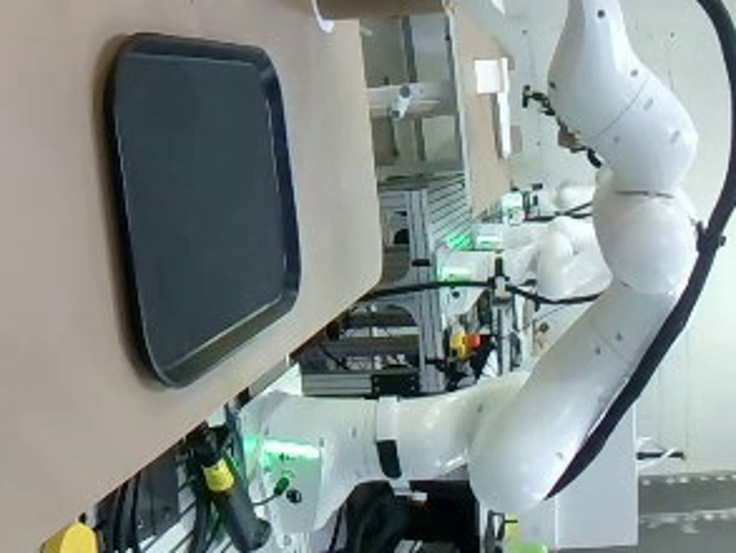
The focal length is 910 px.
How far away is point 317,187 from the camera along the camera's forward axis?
3.441 ft

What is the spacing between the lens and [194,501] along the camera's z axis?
1.011m

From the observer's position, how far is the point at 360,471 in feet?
3.911

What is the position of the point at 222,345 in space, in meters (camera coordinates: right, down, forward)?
(-0.121, 0.058, 0.756)

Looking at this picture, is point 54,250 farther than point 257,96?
No

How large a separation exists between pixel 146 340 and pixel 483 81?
7.551ft

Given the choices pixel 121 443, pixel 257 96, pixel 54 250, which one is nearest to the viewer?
pixel 54 250

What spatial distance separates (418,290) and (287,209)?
69.67 inches

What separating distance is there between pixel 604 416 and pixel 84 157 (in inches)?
27.25

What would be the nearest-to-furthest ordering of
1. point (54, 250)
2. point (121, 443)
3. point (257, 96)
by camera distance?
point (54, 250), point (121, 443), point (257, 96)

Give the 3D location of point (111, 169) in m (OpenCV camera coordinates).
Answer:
(-0.175, -0.074, 0.606)

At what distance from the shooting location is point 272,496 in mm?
1169

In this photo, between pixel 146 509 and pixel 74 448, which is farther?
pixel 146 509

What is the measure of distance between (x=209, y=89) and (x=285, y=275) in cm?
23.2

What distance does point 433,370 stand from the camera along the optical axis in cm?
281.4

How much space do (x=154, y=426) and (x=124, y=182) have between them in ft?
0.597

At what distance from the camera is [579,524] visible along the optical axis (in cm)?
274.8

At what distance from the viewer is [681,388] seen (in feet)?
19.291

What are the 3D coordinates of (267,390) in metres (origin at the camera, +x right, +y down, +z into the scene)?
(-0.136, 0.157, 1.240)

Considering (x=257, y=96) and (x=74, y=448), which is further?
(x=257, y=96)

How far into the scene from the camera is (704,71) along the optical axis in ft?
18.095

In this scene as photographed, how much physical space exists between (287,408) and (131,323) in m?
0.620

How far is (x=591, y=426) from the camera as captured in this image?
1039 mm
